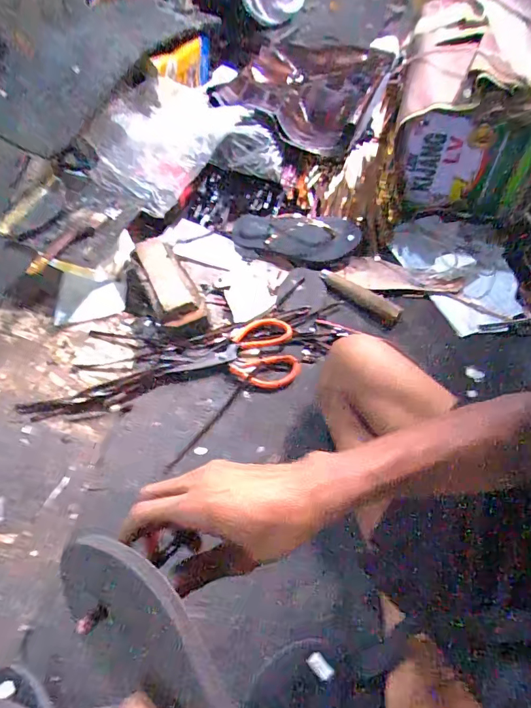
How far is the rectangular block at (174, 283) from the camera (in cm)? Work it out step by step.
Endpoints: (148, 239), (187, 324)
Actual span ~ 17.1 cm
Span in the image = sqrt((187 - 148)**2 + (324 - 239)**2) = 94 px
Focal length ~ 420 px
Distance from the camera = focal length * actual span / span in the image = 420 * 17.1 / 94 = 76.4 cm
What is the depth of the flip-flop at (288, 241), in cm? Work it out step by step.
Endpoints: (231, 233), (359, 245)
Actual span ~ 25.3 cm
Span in the image = sqrt((359 - 231)**2 + (245 - 233)**2) = 129 px
Distance from the camera = focal length * actual span / span in the image = 420 * 25.3 / 129 = 82.4 cm
